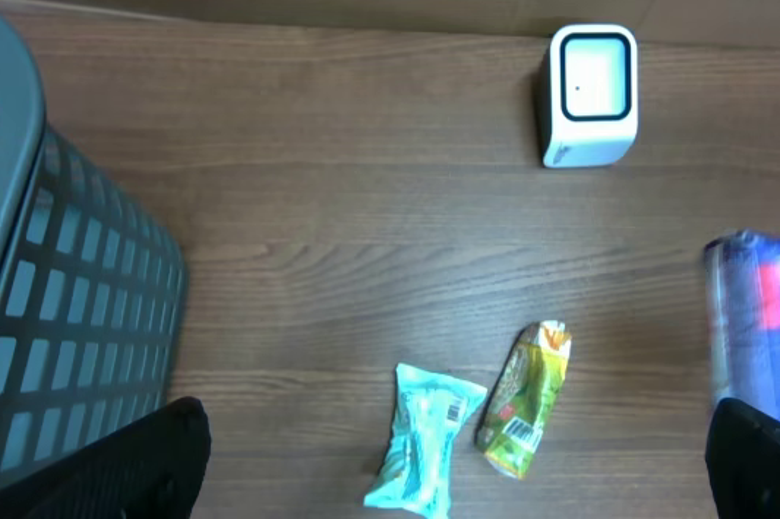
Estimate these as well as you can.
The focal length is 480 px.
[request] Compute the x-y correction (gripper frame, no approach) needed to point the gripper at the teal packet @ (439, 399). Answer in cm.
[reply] Move 1.1 cm left and 23.3 cm down.
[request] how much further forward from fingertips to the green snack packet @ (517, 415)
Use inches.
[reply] I'd say 9.5 in.
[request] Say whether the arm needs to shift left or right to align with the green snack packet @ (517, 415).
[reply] For the green snack packet @ (517, 415), it's right.
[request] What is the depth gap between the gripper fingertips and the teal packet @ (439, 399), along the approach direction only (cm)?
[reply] 26.0 cm forward.
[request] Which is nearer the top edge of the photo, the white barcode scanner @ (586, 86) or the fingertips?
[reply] The white barcode scanner @ (586, 86) is closer to the top edge than the fingertips.
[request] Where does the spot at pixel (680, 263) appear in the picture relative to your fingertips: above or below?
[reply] In the picture, the spot at pixel (680, 263) is above the fingertips.
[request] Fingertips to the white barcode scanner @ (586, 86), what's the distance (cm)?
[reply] About 44.2 cm straight-line.
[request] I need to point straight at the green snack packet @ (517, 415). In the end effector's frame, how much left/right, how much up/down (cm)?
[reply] Shift 5.7 cm right and 23.4 cm down.
